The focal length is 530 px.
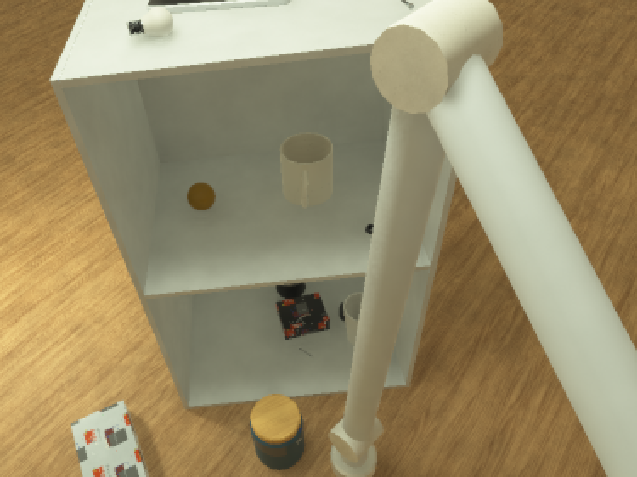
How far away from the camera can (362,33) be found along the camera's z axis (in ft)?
1.613

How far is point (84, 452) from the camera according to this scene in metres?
0.807

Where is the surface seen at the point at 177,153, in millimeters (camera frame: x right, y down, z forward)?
(-238, -143, 865)

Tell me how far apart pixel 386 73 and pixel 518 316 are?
82.8 cm

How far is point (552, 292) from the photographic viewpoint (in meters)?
0.297

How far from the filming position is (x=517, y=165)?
302 millimetres

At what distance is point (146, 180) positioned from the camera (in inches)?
29.88

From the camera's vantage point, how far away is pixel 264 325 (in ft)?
3.341

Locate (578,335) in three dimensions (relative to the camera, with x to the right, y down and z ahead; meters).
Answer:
(0.135, 0.051, 0.293)

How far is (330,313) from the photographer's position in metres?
1.038

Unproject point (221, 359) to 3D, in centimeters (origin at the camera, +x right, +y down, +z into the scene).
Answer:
(-18.2, 22.5, 96.5)

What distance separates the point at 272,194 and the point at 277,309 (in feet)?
0.954

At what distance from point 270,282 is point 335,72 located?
34.3 centimetres

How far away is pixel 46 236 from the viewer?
1206 millimetres

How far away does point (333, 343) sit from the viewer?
989 millimetres
